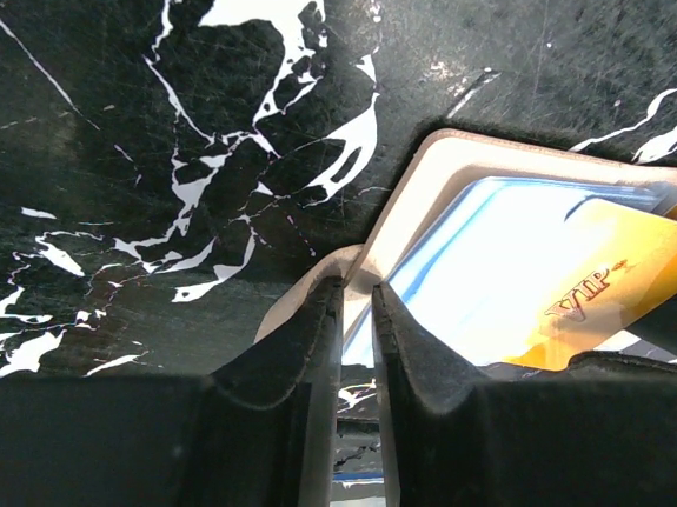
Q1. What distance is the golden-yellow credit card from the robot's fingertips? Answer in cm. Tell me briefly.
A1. About 9 cm straight-line.

